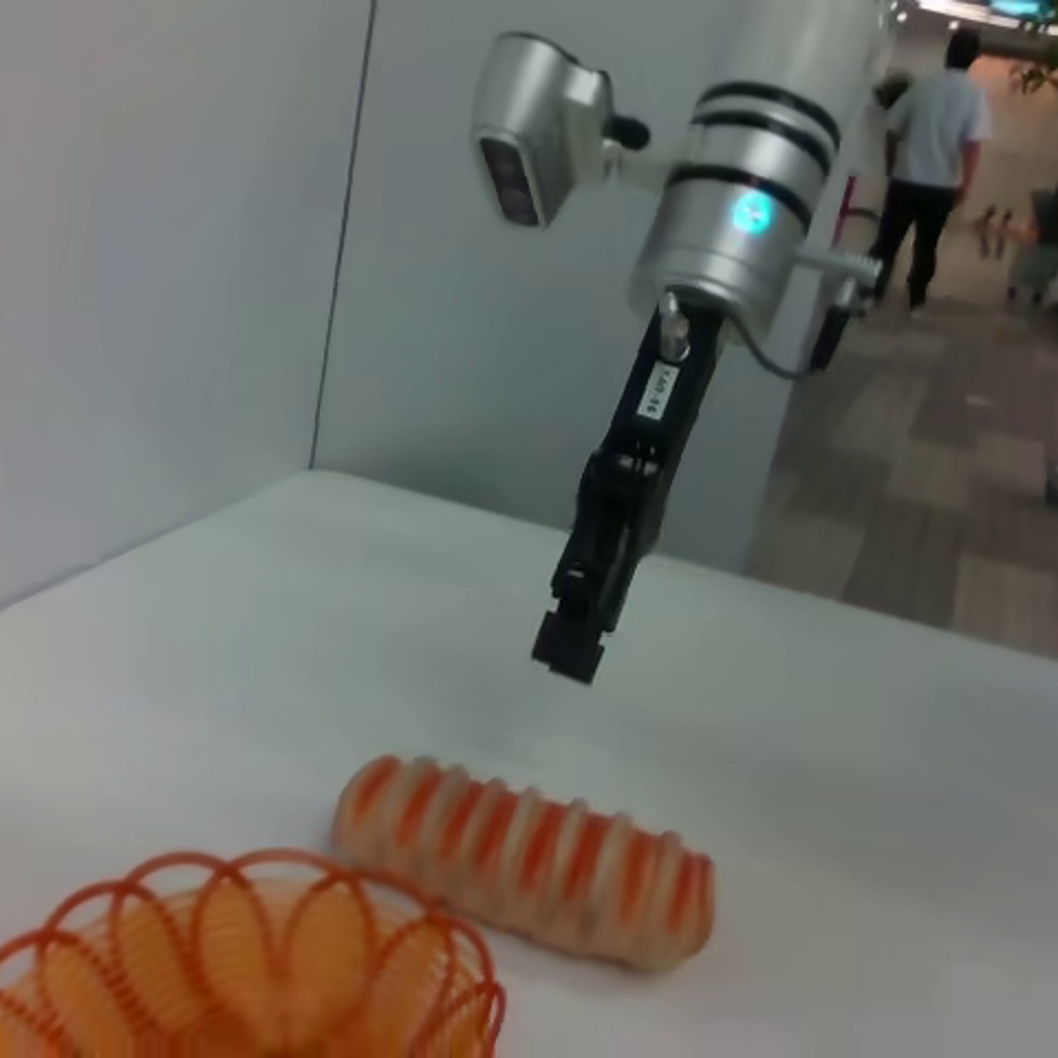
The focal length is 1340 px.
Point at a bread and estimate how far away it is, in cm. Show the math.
Position in the image: (527, 856)
Edge pixels: (339, 799), (713, 924)
Size in the image = sqrt((713 - 339)^2 + (924 - 799)^2) = 394 px
Actual size: about 13.7 cm
Depth = focal length * actual size / size in the image = 1340 * 13.7 / 394 = 46.6 cm
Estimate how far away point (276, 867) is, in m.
0.485
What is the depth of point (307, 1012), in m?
0.407
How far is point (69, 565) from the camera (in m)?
0.718
